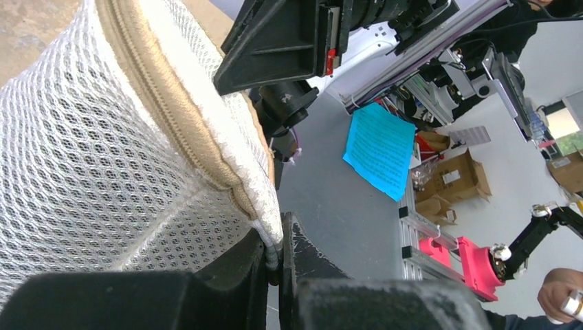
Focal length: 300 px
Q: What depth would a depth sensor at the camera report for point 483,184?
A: I'd estimate 247.3 centimeters.
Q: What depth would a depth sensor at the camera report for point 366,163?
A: About 78.2 centimeters from the camera.
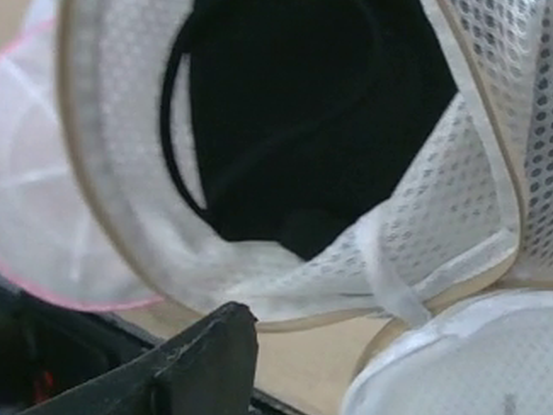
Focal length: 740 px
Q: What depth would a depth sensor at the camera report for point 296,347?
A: I'd estimate 38.5 centimeters.
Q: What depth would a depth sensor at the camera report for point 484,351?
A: About 24.5 centimeters from the camera.
